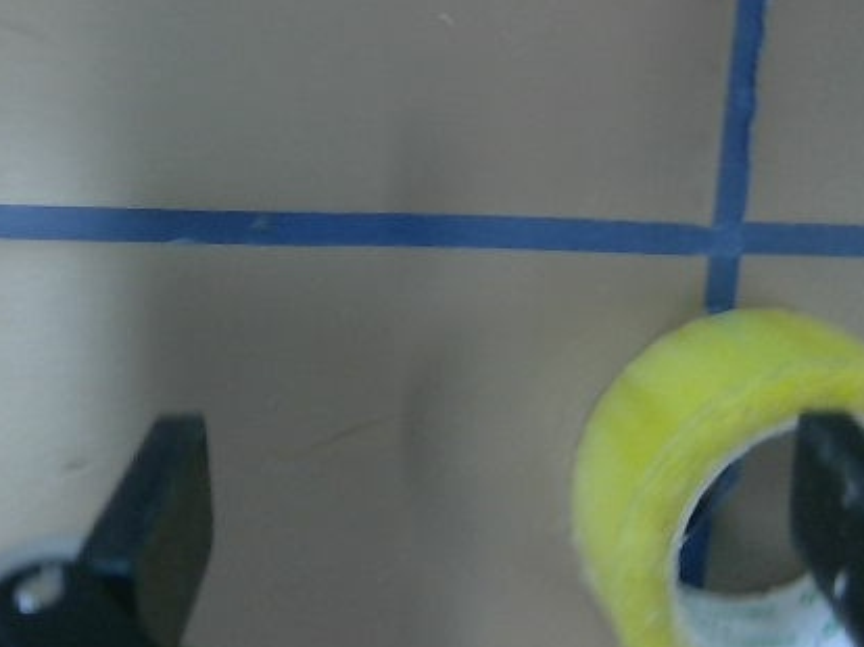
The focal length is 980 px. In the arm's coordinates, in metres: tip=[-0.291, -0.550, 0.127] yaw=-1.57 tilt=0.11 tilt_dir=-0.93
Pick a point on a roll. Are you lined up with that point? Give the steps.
Roll: pixel (718, 387)
Where the gripper would land: (437, 279)
Offset right in the picture ≈ 0.071 m
Offset up in the picture ≈ -0.022 m
Picture right, in the arm's axes = (cos(yaw), sin(yaw)) = (cos(-1.57), sin(-1.57)) = (0.001, -1.000)
Picture up, in the arm's axes = (-sin(yaw), cos(yaw)) = (1.000, 0.001)
Move = offset right × picture right + offset up × picture up = 0.071 × (0.001, -1.000) + (-0.022) × (1.000, 0.001) = (-0.022, -0.071) m
Goal = tip + move = (-0.291, -0.550) + (-0.022, -0.071) = (-0.313, -0.621) m
Length of the move = √((-0.022)² + (-0.071)²) = 0.074 m
Lined up (within 0.02 m)? 0.074 ≥ 0.02, so no
